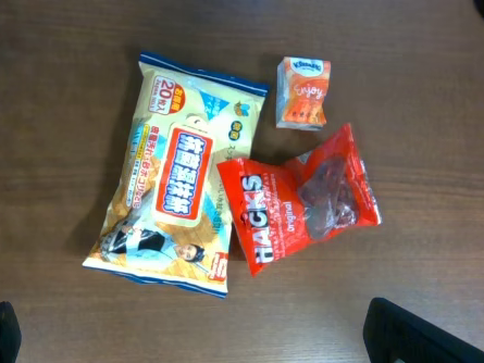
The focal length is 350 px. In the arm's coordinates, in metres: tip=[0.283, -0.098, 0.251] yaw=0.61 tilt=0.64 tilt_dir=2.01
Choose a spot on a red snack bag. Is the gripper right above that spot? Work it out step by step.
Red snack bag: pixel (298, 201)
Where the gripper would land: (160, 276)
Error right in the image ≈ 0.132 m
Error up in the image ≈ 0.072 m
Image right, in the arm's axes = (cos(yaw), sin(yaw)) = (cos(0.61), sin(0.61)) = (0.820, 0.573)
Image up, in the arm's axes = (-sin(yaw), cos(yaw)) = (-0.573, 0.820)
Move = error right × image right + error up × image up = 0.132 × (0.820, 0.573) + 0.072 × (-0.573, 0.820) = (0.067, 0.135) m
Goal = tip + move = (0.283, -0.098) + (0.067, 0.135) = (0.350, 0.037) m
Length of the move = √(0.067² + 0.135²) = 0.151 m
Lined up (within 0.02 m)? 0.151 ≥ 0.02, so no
